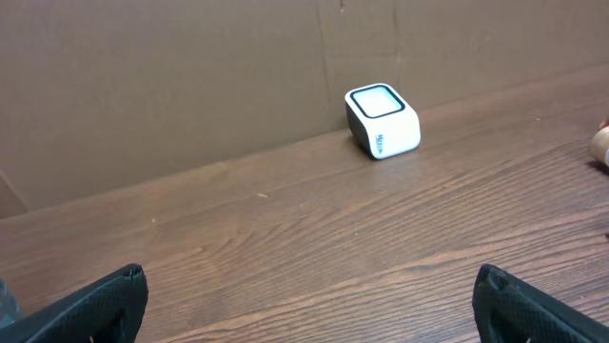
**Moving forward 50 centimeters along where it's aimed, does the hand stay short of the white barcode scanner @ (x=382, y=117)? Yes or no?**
No.

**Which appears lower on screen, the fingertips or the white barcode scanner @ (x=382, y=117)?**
The fingertips.

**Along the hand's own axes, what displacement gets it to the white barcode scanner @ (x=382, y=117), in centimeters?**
right by 12.0; down by 6.6; forward by 40.9

